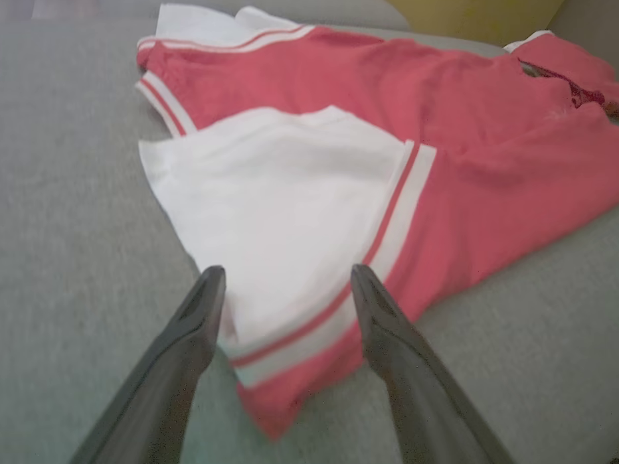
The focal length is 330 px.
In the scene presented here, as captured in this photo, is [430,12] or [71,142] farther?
[430,12]

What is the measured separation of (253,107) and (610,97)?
0.408 metres

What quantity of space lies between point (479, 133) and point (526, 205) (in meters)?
0.069

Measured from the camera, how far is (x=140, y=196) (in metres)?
0.142

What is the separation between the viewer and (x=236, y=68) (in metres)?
0.224

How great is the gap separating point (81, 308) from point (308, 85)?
7.68 inches

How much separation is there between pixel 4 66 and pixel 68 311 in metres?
0.188

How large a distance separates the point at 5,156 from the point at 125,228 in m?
0.072

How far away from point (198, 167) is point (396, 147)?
106 millimetres

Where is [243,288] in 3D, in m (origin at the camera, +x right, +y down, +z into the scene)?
(-0.025, 0.021, 0.119)

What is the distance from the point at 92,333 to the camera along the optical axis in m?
0.103

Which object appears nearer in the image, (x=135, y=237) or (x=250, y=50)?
(x=135, y=237)

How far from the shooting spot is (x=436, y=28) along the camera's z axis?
71.0cm

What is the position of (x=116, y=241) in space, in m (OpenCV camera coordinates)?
(-0.078, 0.004, 0.126)

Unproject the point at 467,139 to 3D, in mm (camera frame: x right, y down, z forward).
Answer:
(110, -65, 237)

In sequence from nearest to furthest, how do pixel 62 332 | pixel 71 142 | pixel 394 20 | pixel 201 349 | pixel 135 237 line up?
pixel 201 349 < pixel 62 332 < pixel 135 237 < pixel 71 142 < pixel 394 20

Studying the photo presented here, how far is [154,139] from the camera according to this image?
6.62 inches

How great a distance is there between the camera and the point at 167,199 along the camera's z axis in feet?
0.468

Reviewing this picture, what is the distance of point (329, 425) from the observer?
0.361 feet

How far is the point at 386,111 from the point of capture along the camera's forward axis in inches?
9.26

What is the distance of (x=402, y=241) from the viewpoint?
148mm

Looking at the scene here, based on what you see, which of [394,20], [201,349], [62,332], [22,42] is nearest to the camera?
[201,349]
